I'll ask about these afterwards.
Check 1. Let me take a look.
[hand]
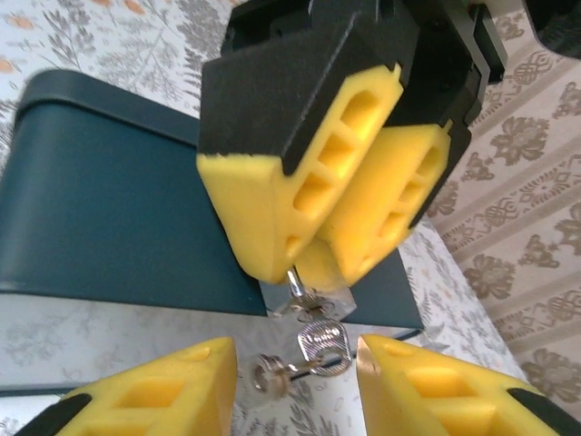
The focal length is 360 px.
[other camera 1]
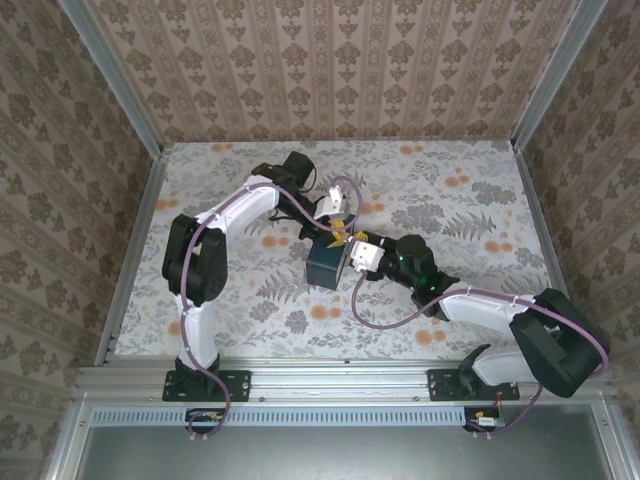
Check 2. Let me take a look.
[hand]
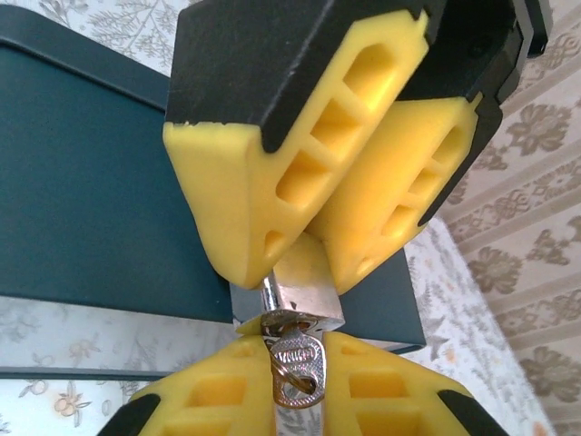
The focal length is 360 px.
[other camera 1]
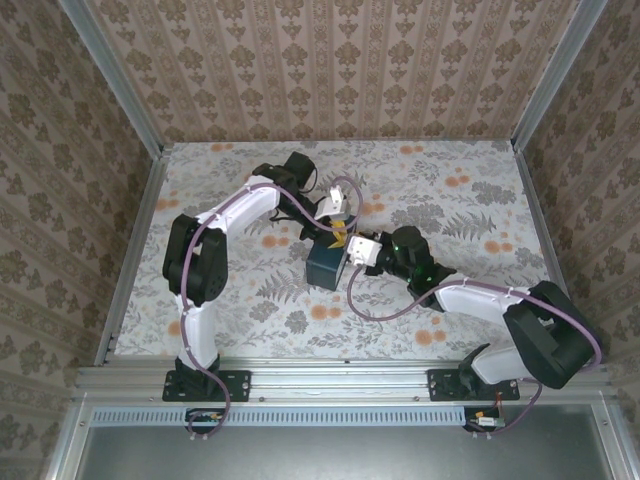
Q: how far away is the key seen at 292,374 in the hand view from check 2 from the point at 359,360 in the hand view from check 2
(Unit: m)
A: 0.015
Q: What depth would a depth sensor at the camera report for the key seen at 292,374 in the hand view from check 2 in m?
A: 0.078
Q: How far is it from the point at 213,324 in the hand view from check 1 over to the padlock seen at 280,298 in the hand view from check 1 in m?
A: 0.025
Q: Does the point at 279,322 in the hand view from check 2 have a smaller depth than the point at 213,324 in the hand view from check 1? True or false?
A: true
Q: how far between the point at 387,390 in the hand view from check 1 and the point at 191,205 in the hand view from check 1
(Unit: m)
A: 0.078
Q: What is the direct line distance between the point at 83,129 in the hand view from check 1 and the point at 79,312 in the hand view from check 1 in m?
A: 0.053
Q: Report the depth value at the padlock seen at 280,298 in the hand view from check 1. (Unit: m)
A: 0.098
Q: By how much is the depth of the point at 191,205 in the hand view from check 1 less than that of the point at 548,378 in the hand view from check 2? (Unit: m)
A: 0.335
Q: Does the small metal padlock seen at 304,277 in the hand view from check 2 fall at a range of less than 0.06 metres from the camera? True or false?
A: false
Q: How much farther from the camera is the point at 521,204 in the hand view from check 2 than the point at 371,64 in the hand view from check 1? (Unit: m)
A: 0.387
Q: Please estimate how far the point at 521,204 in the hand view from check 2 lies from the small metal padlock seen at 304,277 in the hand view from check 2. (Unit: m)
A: 0.485
